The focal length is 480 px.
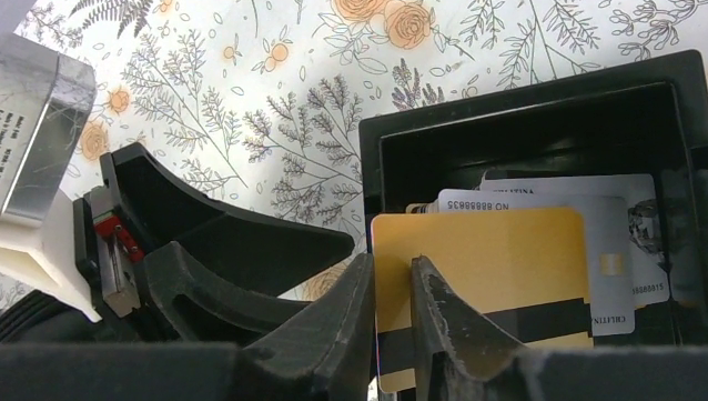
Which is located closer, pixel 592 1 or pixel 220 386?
pixel 220 386

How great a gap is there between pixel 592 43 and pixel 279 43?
0.188 m

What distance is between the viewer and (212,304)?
137 mm

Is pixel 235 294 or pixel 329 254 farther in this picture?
pixel 329 254

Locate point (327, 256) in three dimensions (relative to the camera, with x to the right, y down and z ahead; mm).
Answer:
(-13, 30, 263)

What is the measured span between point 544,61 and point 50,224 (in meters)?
0.219

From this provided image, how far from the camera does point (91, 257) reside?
15.5 centimetres

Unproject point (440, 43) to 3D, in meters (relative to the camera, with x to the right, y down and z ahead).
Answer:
(0.048, -0.086, 0.262)

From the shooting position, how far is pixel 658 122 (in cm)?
16.1

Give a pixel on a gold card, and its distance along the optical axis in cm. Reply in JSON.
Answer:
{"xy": [497, 249], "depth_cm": 16.1}

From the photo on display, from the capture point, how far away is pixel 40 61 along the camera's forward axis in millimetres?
131

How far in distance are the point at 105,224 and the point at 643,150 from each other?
0.205 m

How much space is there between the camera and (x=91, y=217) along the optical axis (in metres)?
0.180

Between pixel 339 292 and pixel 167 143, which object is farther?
pixel 167 143

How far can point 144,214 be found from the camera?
0.214m

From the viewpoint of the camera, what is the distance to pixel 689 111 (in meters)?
0.137

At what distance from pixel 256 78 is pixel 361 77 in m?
0.076

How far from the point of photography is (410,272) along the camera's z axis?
0.147 meters
